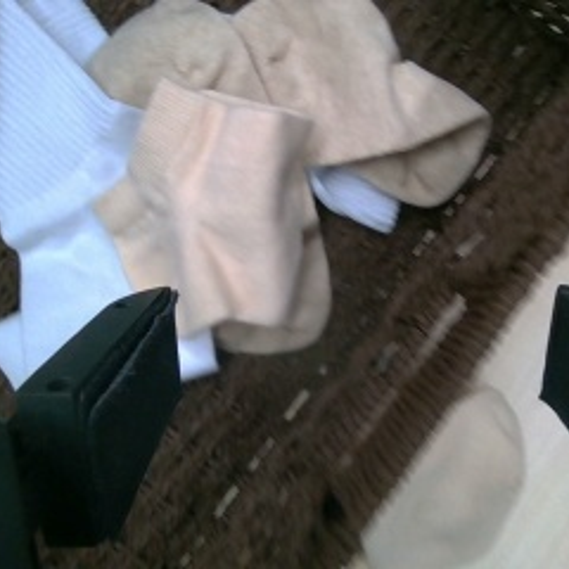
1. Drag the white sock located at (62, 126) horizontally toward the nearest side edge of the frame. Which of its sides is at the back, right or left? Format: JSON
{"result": "right"}
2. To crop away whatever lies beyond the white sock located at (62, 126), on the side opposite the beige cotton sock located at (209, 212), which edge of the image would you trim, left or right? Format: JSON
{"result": "left"}
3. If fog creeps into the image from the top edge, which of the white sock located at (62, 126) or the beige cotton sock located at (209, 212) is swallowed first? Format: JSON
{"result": "the white sock"}
